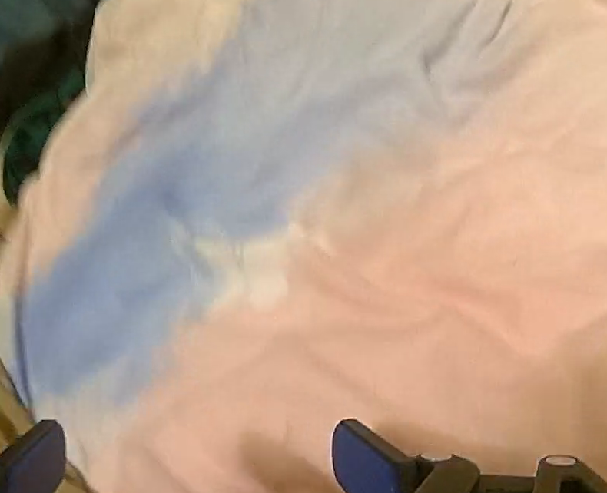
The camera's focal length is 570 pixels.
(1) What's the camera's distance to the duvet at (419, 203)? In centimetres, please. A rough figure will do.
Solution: 25 centimetres
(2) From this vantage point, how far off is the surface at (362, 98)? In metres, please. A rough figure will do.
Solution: 0.30 metres
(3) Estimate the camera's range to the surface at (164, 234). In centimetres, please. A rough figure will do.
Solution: 37 centimetres
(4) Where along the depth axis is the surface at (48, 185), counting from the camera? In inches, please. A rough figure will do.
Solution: 21 inches
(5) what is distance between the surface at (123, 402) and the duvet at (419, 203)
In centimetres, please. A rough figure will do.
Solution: 20 centimetres
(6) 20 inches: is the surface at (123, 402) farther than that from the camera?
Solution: No
